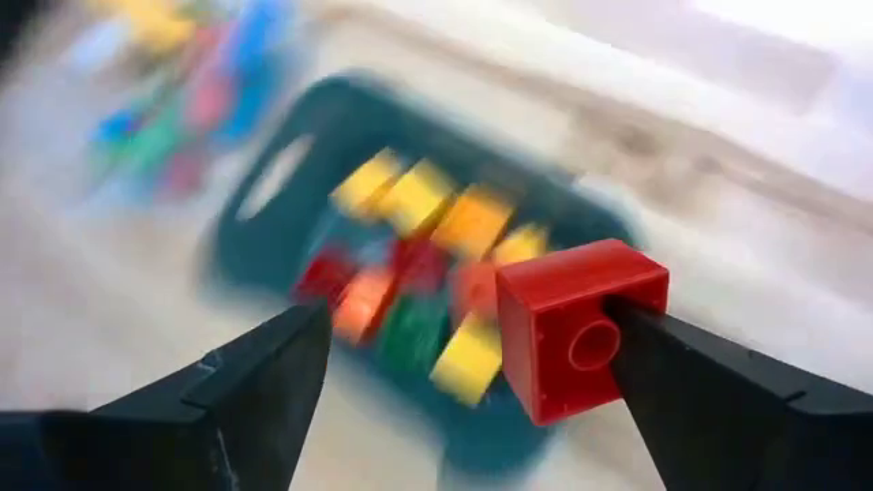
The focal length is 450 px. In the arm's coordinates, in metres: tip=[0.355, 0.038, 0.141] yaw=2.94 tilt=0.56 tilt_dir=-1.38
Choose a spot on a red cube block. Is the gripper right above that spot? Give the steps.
Red cube block: at (580, 340)
Going straight down, the gripper lands at: (514, 313)
Error right in the image ≈ 0.023 m
Error up in the image ≈ -0.004 m
Image right, in the arm's axes = (cos(yaw), sin(yaw)) = (cos(2.94), sin(2.94)) = (-0.980, 0.200)
Image up, in the arm's axes = (-sin(yaw), cos(yaw)) = (-0.200, -0.980)
Move = error right × image right + error up × image up = 0.023 × (-0.980, 0.200) + (-0.004) × (-0.200, -0.980) = (-0.022, 0.009) m
Target = tip + move = (0.355, 0.038) + (-0.022, 0.009) = (0.333, 0.047) m
Distance to move = √((-0.022)² + 0.009²) = 0.024 m
Lined up (within 0.02 m)? 0.024 ≥ 0.02, so no
